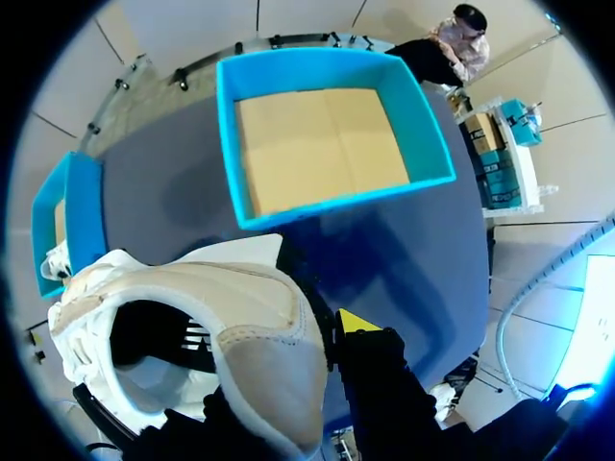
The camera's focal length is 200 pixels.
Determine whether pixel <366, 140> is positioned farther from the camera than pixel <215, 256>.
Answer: Yes.
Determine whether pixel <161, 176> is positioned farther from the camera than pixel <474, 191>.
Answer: No.
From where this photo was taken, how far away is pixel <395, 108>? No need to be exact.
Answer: Roughly 38 cm.
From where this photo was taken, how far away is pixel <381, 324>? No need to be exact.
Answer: Roughly 42 cm.
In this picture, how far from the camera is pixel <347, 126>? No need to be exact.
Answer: Roughly 40 cm.
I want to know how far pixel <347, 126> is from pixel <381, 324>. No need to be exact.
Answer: Roughly 46 cm.
